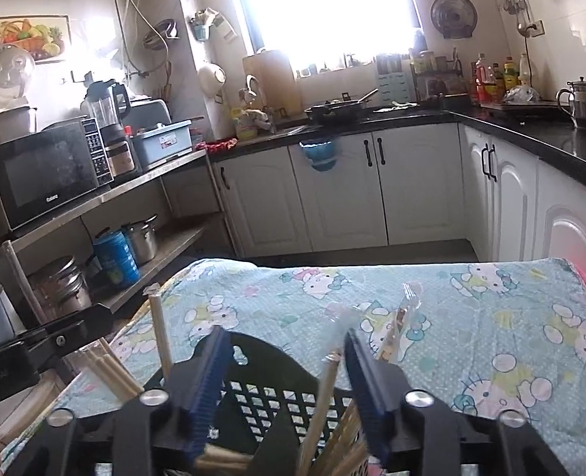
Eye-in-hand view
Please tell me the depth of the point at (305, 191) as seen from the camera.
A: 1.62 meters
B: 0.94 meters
A
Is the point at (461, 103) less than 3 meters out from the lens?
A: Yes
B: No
A
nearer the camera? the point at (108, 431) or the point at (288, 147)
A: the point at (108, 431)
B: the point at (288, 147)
A
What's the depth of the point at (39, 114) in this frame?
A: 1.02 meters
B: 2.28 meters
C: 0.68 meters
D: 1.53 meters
A
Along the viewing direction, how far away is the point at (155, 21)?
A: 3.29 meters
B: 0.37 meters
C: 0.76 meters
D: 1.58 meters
D
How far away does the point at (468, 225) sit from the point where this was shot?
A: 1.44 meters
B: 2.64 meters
A
